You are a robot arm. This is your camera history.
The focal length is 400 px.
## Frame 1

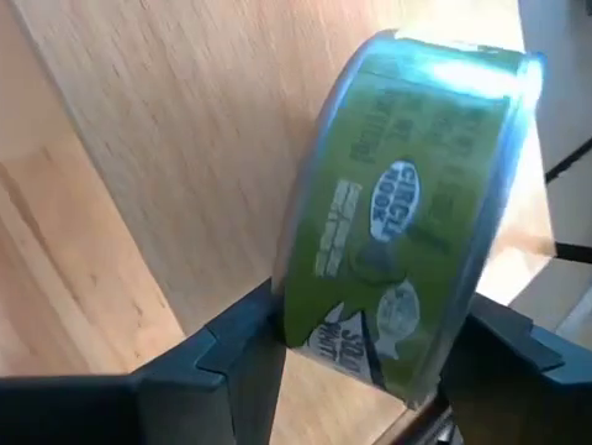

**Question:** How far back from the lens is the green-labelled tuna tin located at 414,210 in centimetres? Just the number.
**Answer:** 6.3

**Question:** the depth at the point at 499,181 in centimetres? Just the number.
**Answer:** 6.0

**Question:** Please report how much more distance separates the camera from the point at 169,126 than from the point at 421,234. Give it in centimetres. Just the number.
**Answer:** 4.1

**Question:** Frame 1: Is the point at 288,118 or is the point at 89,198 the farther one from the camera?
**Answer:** point at 89,198

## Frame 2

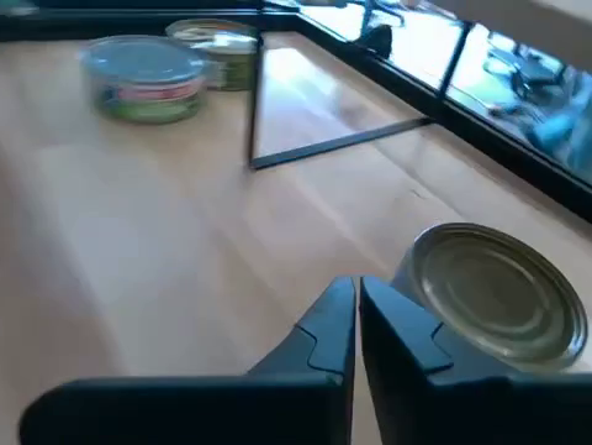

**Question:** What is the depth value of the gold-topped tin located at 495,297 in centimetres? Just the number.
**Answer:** 16.5

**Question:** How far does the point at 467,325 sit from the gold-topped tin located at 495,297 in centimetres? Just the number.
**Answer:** 2.5

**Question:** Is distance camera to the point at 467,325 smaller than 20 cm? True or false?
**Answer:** True

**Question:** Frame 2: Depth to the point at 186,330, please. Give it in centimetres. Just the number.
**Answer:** 17.9

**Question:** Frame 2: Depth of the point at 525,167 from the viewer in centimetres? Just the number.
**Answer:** 32.2

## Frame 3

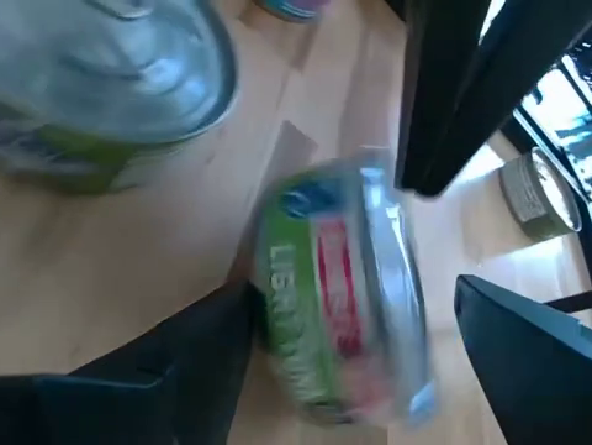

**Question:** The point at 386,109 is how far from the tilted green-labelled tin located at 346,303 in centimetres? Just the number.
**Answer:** 20.9

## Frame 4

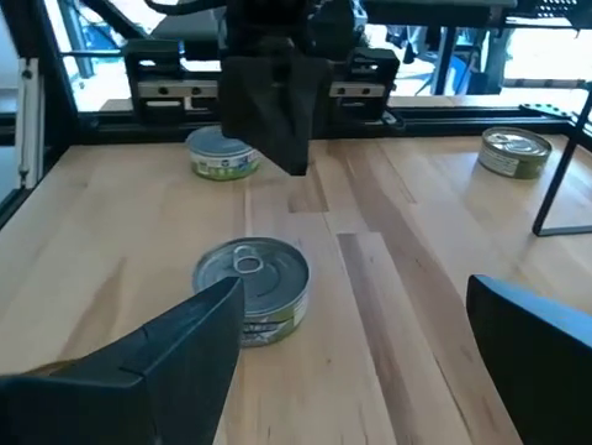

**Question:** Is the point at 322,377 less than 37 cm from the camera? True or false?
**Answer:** True

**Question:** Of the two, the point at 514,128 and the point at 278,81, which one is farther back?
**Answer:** point at 514,128

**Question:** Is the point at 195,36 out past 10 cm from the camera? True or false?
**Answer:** True

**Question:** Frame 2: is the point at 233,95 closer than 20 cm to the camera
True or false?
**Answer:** False

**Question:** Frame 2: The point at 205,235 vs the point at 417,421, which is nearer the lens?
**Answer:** point at 417,421

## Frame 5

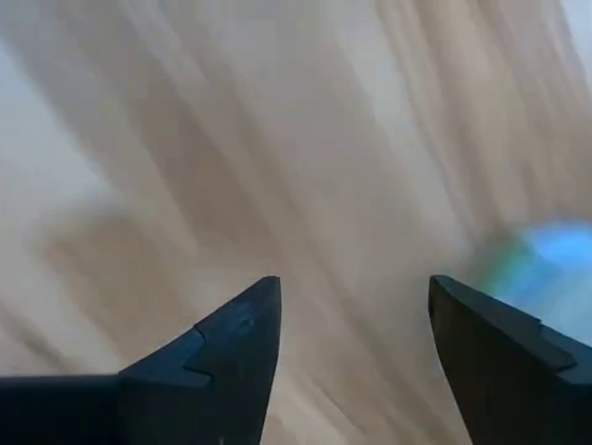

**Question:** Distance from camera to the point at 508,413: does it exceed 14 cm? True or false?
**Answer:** False

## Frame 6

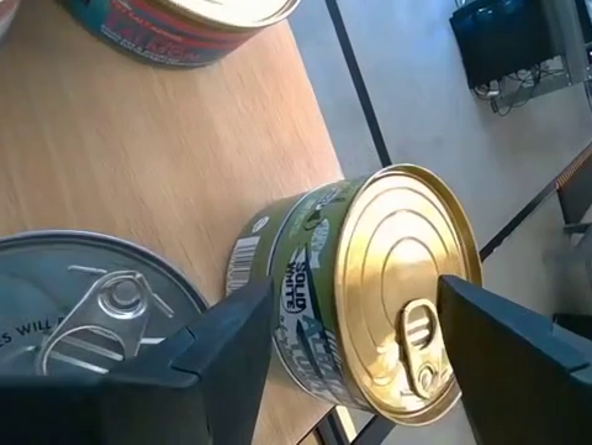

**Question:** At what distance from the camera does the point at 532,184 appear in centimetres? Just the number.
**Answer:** 287.0

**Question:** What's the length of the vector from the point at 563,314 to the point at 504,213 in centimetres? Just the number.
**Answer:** 102.9

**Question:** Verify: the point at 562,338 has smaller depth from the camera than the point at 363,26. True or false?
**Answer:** True

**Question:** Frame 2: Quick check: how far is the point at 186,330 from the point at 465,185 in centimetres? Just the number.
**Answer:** 23.0

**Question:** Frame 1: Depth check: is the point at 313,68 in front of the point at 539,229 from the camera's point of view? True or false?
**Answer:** True

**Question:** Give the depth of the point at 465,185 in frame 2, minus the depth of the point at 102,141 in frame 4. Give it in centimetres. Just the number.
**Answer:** -24.5

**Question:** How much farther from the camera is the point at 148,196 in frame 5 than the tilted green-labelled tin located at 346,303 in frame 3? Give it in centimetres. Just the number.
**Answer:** 4.1

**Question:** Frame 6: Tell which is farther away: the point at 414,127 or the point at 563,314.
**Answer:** point at 563,314

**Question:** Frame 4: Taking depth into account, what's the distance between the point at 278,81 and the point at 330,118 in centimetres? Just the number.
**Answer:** 5.6

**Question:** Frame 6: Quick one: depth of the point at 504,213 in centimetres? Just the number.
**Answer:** 253.8

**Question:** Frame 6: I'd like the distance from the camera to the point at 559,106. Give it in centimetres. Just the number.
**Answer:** 344.1

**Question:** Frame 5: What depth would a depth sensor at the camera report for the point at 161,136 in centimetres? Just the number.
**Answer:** 12.9

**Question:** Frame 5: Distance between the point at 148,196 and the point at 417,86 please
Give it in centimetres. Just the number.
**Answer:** 9.6

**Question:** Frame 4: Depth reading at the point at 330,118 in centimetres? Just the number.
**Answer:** 30.4

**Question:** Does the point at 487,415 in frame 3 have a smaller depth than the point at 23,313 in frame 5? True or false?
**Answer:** False

